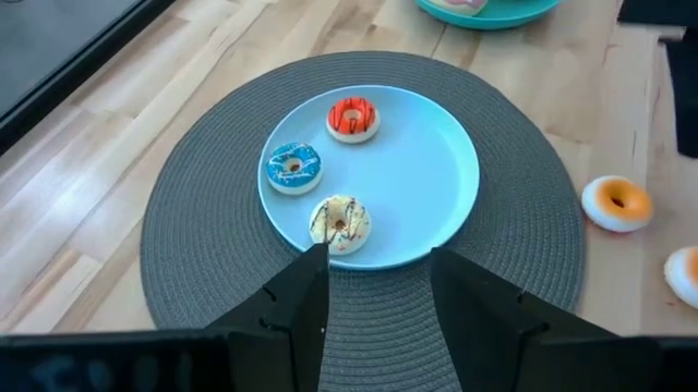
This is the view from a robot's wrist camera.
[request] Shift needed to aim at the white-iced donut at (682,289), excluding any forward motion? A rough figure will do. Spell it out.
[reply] twenty-two centimetres right and nine centimetres down
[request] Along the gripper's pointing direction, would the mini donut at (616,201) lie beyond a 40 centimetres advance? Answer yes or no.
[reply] no
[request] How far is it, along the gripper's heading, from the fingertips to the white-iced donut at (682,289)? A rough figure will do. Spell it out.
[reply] eleven centimetres
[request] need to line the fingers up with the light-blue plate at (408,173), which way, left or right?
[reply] right
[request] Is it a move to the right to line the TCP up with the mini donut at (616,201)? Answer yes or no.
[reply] yes
